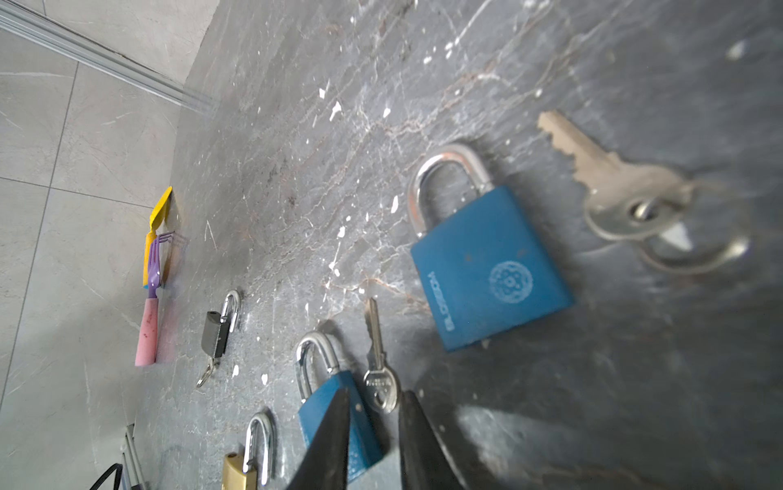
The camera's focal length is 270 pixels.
For an observer way out past the padlock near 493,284 and the small key near 381,383, facing the camera, which would be the background object, the padlock or the small key near 381,383? the padlock
Reading the picture upward from its lower edge, which comes last, the small key near 381,383 or the padlock? the padlock
If you pan a magnifier upward starting at the photo's bottom edge, which of the small key near 381,383 or the shackle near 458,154 does it pass over first? the small key
If the small key near 381,383 is ranked as less distant from the camera than the padlock, is that ranking wrong or correct? wrong
